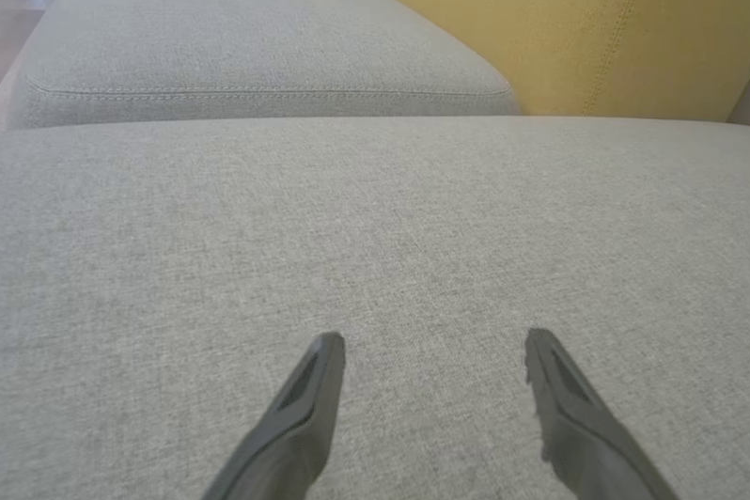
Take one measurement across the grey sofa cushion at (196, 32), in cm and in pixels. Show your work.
Physical span: about 49.0 cm
Edge pixels: (31, 37), (436, 26)
Span in the image = sqrt((436 - 31)^2 + (37 - 26)^2) = 405 px
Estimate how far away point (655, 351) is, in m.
0.171
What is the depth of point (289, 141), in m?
0.269
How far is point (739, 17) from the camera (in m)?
0.540
